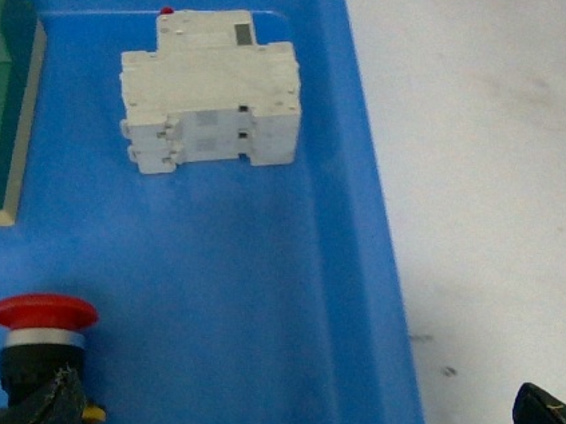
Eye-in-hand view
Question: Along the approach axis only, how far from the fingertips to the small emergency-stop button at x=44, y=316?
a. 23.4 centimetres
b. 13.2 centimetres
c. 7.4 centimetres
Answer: c. 7.4 centimetres

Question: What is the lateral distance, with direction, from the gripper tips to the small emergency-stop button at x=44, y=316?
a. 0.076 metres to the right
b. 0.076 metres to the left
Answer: b. 0.076 metres to the left

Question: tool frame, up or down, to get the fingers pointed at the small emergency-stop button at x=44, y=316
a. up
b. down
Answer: b. down

